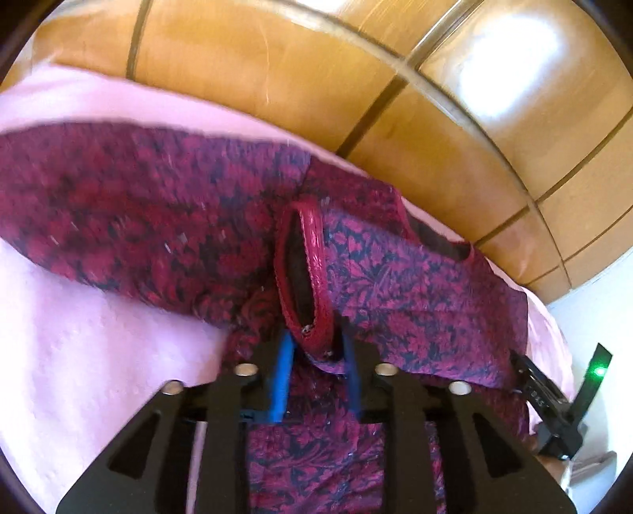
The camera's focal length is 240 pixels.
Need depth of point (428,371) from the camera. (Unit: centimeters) 14.7cm
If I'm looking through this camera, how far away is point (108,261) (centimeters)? 9.1cm
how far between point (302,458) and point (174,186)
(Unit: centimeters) 17.2cm
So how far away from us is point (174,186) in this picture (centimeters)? 13.3cm
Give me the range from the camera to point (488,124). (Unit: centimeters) 24.4cm
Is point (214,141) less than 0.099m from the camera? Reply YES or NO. NO
